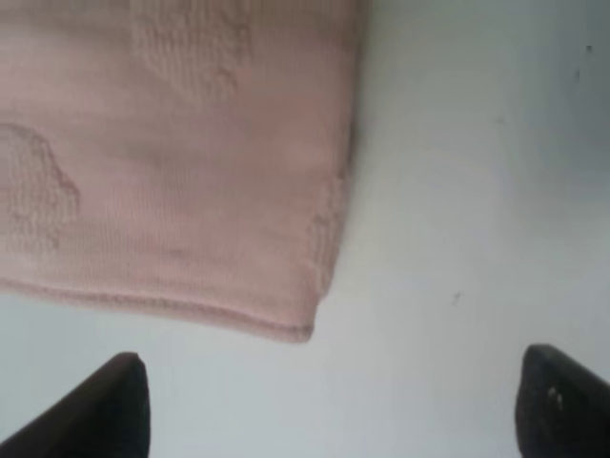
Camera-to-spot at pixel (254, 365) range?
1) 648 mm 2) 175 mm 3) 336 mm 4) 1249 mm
2

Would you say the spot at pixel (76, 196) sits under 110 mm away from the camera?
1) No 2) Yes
1

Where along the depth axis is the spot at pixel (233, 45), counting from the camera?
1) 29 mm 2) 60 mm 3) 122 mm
3

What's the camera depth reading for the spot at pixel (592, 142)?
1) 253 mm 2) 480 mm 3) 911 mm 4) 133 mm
4

